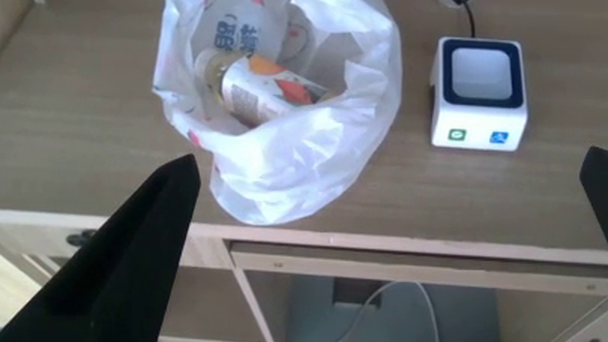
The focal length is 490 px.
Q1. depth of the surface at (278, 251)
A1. Roughly 60.0cm from the viewpoint.

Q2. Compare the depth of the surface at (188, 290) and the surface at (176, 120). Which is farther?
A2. The farther one is the surface at (188, 290).

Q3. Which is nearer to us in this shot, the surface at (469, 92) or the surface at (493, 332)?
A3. the surface at (469, 92)

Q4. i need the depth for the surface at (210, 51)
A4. The depth is 59.1cm.

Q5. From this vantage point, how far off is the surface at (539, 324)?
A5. Depth: 87.7cm.

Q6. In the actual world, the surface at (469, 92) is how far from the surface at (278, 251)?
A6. Around 28.3cm, point to point.

